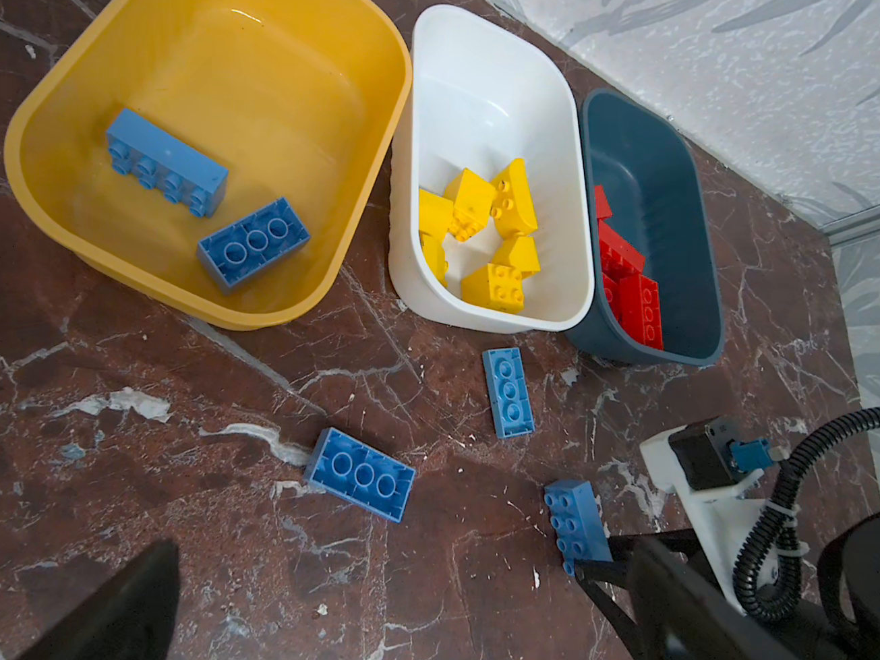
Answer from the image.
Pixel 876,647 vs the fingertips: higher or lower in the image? lower
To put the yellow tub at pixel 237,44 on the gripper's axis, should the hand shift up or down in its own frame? up
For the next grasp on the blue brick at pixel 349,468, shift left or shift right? left
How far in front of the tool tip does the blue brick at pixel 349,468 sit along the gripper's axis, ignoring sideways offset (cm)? 14.7 centimetres
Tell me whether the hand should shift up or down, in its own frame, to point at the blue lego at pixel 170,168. up
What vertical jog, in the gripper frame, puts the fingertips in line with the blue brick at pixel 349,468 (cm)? down: 12.0 centimetres
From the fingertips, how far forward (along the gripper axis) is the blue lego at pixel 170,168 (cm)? 21.2 centimetres
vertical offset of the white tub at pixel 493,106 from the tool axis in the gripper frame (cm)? up: 5.4 centimetres
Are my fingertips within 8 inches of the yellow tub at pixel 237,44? no
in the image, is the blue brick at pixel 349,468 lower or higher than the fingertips higher
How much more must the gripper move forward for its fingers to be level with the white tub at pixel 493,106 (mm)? 417 millimetres
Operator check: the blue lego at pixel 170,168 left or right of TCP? left
